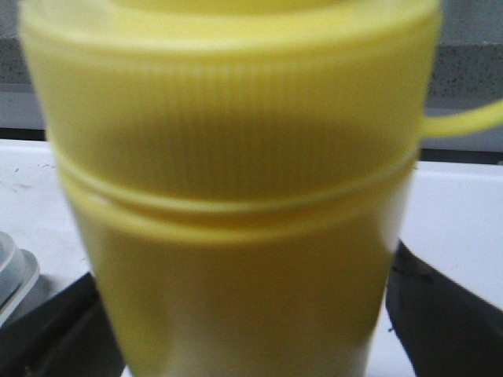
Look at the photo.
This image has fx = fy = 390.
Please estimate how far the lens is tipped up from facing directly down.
54 degrees
